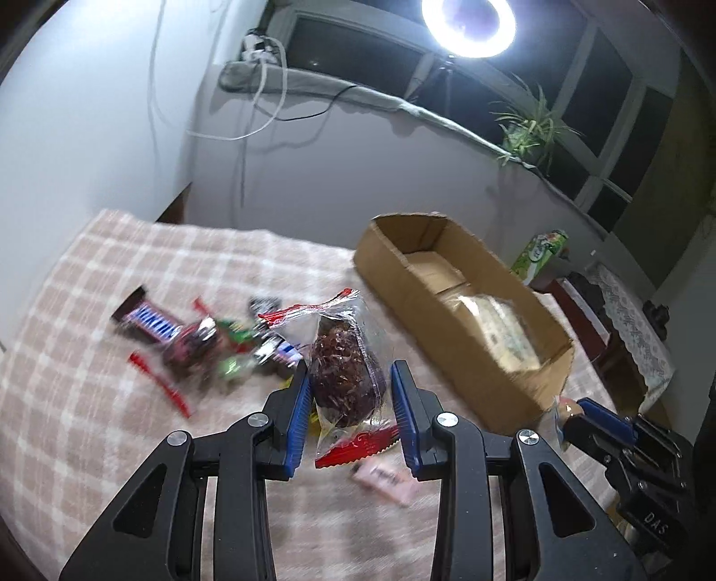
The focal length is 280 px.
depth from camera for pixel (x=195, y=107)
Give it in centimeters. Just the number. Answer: 43.4
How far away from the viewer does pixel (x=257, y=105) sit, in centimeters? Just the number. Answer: 48.1
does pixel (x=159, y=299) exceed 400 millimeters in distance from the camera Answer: No.
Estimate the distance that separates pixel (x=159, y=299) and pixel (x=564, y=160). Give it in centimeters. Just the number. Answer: 218.9
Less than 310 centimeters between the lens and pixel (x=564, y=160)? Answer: Yes.
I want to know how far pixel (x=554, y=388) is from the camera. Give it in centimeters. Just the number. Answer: 20.3
